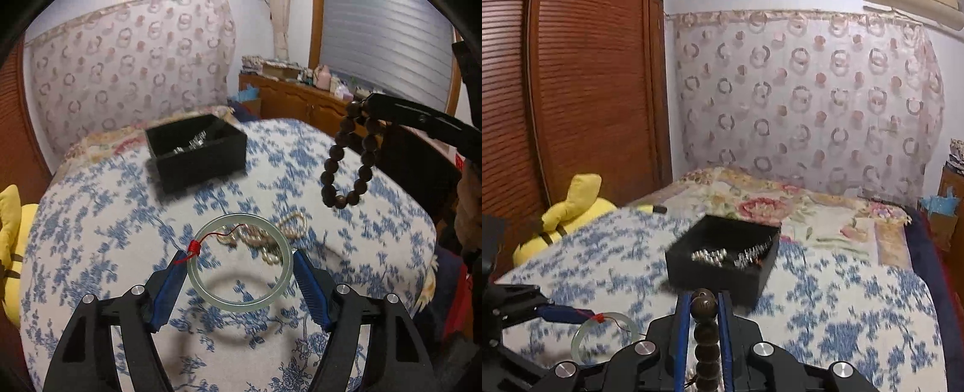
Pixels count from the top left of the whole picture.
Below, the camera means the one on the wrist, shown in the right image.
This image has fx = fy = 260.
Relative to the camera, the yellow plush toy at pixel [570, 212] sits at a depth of 0.68 metres.
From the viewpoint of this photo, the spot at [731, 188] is 1.46 metres away.
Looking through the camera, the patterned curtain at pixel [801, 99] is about 1.93 metres away.
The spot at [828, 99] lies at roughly 1.85 metres from the camera.
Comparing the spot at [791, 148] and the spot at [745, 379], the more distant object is the spot at [791, 148].
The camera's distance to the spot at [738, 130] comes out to 2.23 metres.
